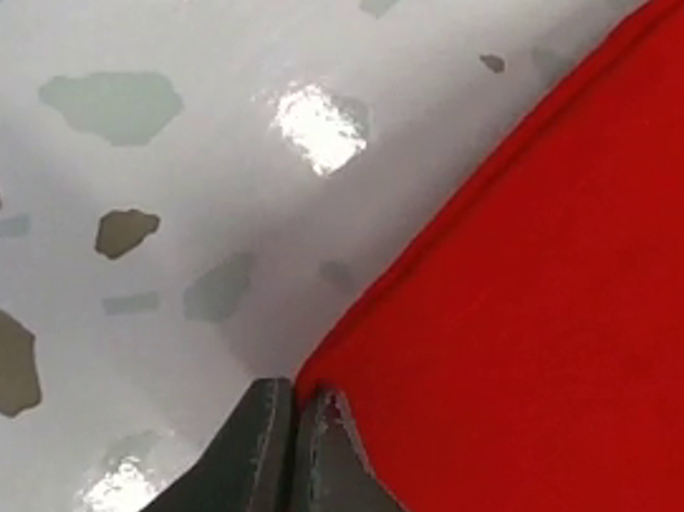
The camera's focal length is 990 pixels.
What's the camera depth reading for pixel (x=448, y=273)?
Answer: 20.3 cm.
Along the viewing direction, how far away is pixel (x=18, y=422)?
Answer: 18.8 cm.
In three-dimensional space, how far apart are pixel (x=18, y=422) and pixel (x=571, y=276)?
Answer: 11.7 cm.
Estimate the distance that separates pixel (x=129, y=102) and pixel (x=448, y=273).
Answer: 7.2 cm.
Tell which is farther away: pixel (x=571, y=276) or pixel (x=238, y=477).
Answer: Pixel (x=571, y=276).
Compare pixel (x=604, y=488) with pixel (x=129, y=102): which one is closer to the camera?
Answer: Pixel (x=129, y=102).
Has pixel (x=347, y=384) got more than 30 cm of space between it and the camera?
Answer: No.
